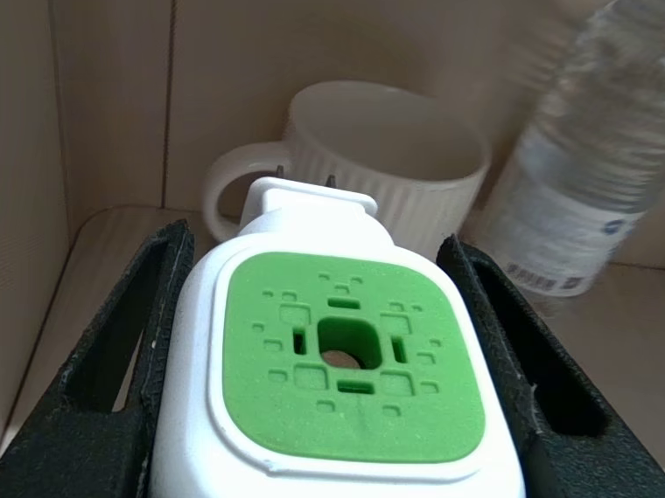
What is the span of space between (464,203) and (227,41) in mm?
132

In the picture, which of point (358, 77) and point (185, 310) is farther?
point (358, 77)

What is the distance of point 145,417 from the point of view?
0.242 ft

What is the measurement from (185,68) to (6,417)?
175 mm

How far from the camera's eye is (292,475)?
67 millimetres

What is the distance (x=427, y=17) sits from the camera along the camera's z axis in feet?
0.899

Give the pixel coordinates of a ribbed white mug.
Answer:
[391,163]

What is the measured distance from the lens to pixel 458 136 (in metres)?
0.273

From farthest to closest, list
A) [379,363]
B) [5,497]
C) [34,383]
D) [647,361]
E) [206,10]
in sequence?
[647,361] → [206,10] → [34,383] → [379,363] → [5,497]

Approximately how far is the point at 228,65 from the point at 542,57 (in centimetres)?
15.5

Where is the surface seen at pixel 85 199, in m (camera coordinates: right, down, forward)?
(-0.132, -0.027, 0.289)

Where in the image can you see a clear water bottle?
(618, 128)

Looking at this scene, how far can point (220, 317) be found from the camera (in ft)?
0.264

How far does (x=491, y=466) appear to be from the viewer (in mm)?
75

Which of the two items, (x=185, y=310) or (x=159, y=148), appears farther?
(x=159, y=148)

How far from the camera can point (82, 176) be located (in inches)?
11.06

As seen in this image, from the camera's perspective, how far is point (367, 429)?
7.3 cm

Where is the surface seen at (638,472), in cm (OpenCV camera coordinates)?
(4.0, 2.9, 7.7)

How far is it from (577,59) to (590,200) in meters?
0.061
